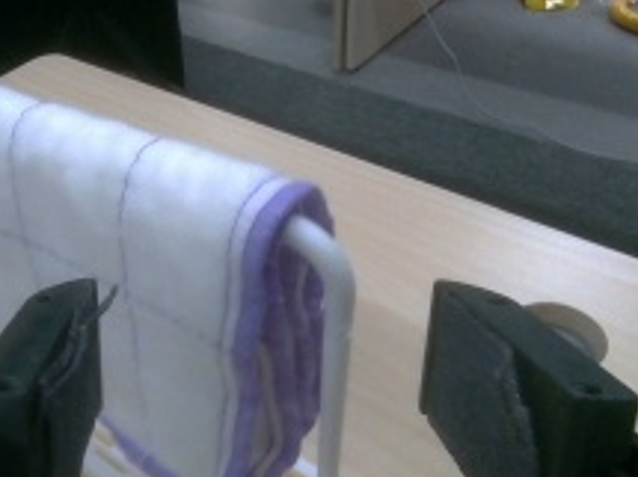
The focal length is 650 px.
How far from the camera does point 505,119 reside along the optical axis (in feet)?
5.41

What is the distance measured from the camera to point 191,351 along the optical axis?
0.18 m

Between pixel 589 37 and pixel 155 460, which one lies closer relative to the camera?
pixel 155 460

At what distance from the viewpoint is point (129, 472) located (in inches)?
11.16

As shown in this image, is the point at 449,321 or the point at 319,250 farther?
the point at 319,250

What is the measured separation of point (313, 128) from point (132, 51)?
18.58 inches

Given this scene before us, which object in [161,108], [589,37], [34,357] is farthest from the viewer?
[589,37]

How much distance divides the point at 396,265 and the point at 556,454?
34.5 centimetres

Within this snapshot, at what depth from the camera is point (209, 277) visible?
0.546 feet

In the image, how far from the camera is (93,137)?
17.3 cm

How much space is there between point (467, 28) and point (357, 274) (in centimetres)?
174.2

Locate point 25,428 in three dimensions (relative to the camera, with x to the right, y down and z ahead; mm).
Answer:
(-30, 20, 62)

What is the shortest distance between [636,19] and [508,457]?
2.13m

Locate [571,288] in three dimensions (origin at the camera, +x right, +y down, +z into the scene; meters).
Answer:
(0.144, 0.031, 0.407)

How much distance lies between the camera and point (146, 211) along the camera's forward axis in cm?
16.7

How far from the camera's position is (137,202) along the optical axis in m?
0.17

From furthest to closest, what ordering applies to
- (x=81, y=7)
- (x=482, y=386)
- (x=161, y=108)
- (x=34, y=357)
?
(x=81, y=7) → (x=161, y=108) → (x=482, y=386) → (x=34, y=357)

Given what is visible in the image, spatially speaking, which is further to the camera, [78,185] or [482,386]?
[78,185]

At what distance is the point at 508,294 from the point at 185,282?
27.5cm

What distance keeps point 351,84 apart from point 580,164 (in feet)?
1.94

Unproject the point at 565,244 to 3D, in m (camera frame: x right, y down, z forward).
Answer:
(0.150, 0.005, 0.435)

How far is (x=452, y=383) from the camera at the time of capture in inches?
3.86

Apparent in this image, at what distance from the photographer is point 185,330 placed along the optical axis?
0.594 feet
